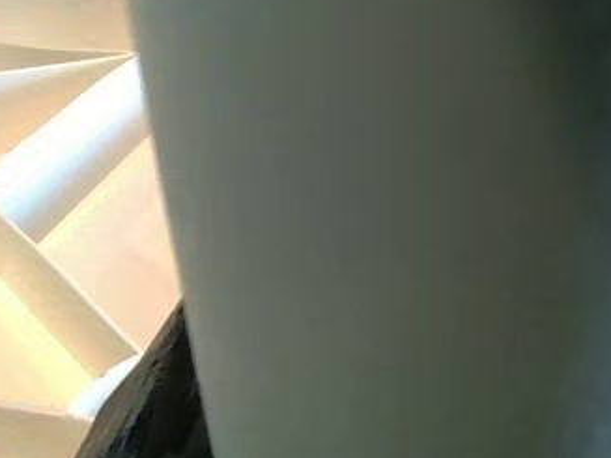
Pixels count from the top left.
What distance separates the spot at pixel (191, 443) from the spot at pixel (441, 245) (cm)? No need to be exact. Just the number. 3
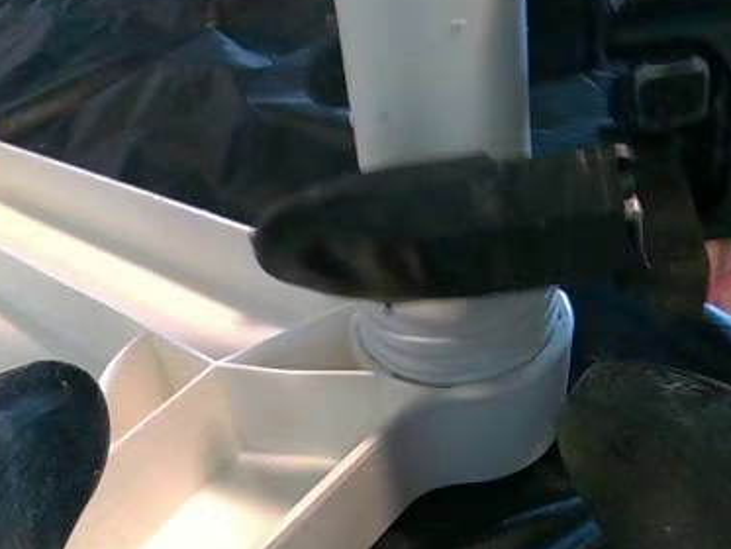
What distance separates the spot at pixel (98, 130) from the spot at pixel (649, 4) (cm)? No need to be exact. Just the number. 28
